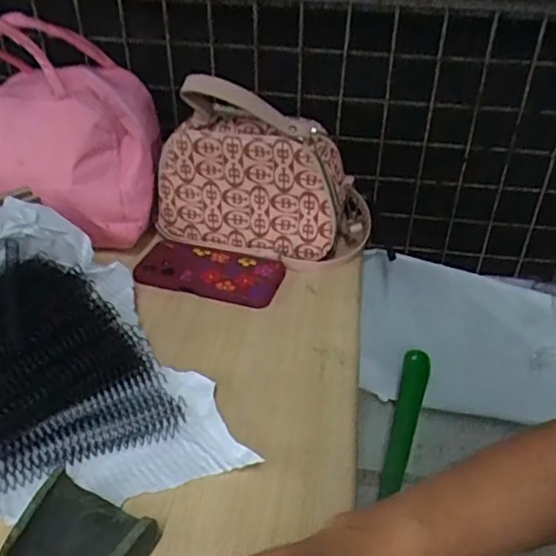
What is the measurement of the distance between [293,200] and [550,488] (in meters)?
0.41

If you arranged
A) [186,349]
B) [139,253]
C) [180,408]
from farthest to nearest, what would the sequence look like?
1. [139,253]
2. [186,349]
3. [180,408]

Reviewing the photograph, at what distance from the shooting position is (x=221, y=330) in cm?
60.0

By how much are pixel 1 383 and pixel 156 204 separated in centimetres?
31.8

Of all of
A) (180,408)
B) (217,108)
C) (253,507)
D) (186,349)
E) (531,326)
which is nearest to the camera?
(253,507)

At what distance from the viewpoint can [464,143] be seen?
2.578ft

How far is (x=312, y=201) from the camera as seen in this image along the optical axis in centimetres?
66.5

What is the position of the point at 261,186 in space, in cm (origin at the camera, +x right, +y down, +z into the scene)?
(-1.9, -10.5, 66.5)

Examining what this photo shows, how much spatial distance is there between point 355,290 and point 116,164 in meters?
0.31

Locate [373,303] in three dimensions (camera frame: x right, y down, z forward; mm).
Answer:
(148, 40, 897)

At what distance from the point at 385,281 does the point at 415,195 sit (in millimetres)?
138

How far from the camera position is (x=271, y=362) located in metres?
0.56

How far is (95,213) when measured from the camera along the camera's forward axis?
2.180ft

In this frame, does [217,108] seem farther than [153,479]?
Yes

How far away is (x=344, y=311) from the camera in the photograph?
2.089 feet

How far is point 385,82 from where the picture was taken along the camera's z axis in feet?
2.66

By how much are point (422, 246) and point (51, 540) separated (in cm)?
65.8

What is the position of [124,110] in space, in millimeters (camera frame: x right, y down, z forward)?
(-174, -191, 656)

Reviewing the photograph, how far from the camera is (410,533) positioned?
329 mm

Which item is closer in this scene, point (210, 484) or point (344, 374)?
point (210, 484)

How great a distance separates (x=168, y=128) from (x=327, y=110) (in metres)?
0.22

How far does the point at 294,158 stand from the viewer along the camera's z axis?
0.63 m

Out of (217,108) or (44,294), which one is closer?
(44,294)
